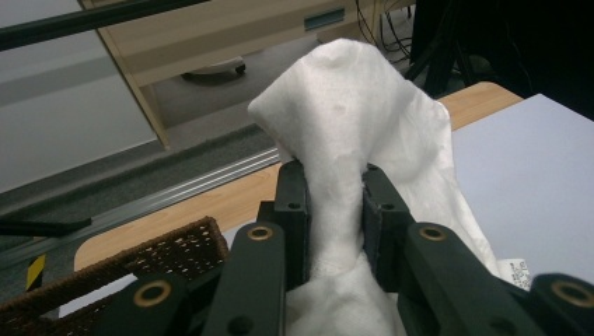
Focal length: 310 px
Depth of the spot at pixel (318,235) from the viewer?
About 9.1 cm from the camera.

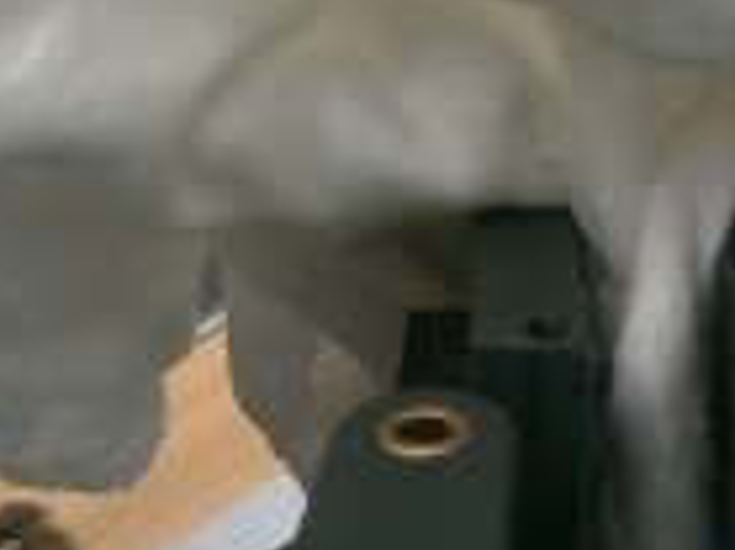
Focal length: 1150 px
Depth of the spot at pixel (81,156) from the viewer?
About 8.7 cm from the camera.

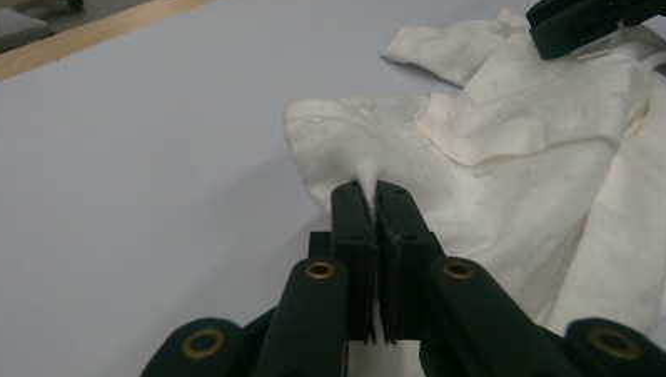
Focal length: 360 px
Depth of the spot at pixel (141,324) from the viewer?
About 15.4 cm from the camera.

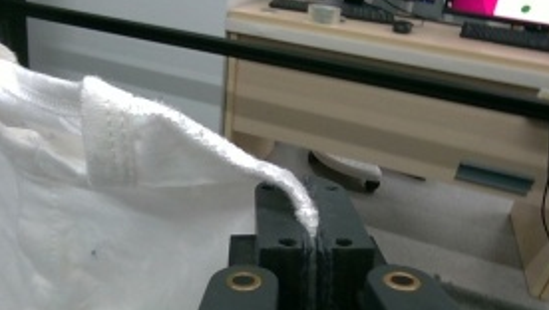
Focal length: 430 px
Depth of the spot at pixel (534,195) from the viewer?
About 131.7 cm from the camera.

